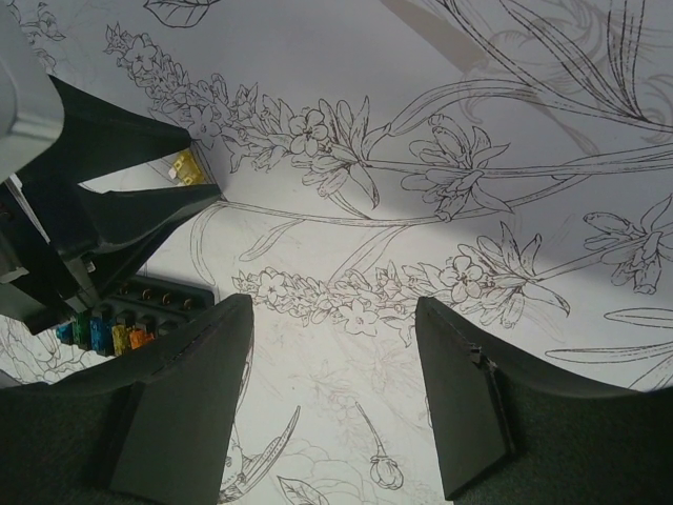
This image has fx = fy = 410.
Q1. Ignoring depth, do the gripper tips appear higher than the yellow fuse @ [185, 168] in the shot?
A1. no

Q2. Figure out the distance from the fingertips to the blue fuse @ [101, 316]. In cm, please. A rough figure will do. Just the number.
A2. 16

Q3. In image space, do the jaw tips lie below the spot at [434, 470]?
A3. no

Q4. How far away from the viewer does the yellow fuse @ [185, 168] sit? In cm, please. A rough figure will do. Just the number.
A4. 23

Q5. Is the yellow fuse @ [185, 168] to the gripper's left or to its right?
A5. left

